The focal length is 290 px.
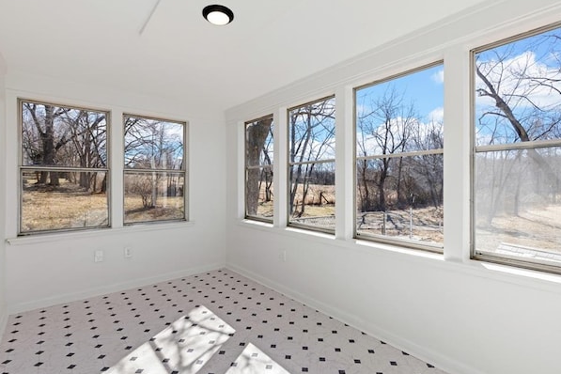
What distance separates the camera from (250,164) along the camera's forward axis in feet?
15.0

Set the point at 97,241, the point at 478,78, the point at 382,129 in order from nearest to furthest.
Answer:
the point at 478,78
the point at 382,129
the point at 97,241

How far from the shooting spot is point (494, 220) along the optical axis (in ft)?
6.98

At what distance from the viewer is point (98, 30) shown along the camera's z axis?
7.78 ft

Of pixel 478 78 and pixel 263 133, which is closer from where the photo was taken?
pixel 478 78

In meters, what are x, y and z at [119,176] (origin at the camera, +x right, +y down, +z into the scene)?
(-2.14, -0.14, 3.89)

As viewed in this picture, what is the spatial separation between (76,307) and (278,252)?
7.96ft

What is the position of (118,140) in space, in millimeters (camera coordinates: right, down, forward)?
(-2145, -616, 3882)

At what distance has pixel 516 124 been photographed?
2.05 m

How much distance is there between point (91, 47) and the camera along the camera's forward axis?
2.65 metres

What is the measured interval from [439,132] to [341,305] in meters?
1.91

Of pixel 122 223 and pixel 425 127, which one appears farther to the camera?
pixel 122 223

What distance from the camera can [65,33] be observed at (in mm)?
2411

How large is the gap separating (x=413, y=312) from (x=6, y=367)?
128 inches

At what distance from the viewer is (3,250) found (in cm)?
299

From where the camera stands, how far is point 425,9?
2086 millimetres

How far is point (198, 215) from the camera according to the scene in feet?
15.1

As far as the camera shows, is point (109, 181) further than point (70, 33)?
Yes

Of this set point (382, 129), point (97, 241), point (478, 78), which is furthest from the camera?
point (97, 241)

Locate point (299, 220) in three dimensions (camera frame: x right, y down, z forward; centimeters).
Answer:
(24, 43, 379)

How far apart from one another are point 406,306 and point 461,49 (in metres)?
2.08

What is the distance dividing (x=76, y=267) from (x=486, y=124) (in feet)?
14.7

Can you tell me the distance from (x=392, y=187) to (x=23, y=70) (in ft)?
13.3
